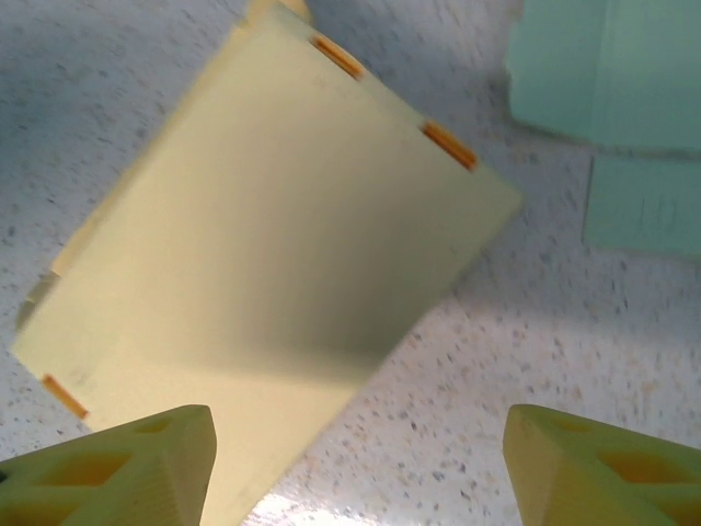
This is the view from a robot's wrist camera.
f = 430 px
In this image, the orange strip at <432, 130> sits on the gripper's right.
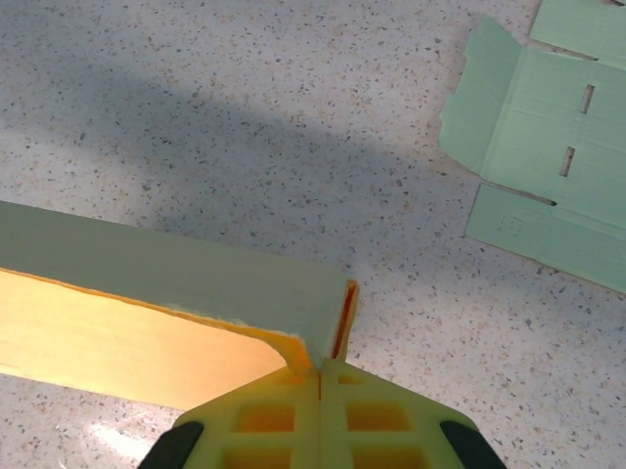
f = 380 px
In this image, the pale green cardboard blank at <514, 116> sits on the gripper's right.
